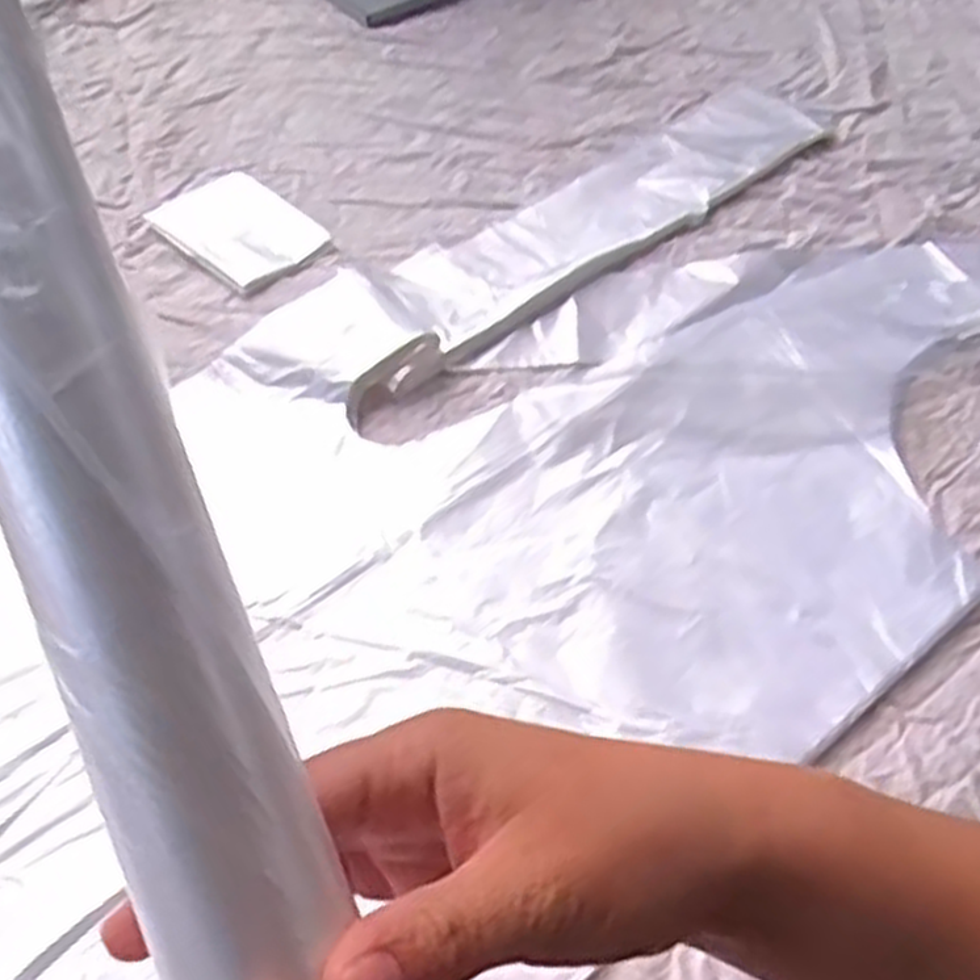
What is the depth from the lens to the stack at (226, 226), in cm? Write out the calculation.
Edges: (144, 215), (330, 241)
Real size parallel to the image plane: about 10.3 cm
Size in the image = sqrt((330 - 144)^2 + (241 - 215)^2) = 188 px
Focal length: about 1050 px
Depth = focal length * real size / size in the image = 1050 * 10.3 / 188 = 57.5 cm
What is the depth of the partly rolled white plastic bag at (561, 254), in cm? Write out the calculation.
Edges: (265, 385), (790, 104)
Real size parallel to the image plane: about 32.5 cm
Size in the image = sqrt((790 - 265)^2 + (385 - 104)^2) = 595 px
Depth = focal length * real size / size in the image = 1050 * 32.5 / 595 = 57.4 cm
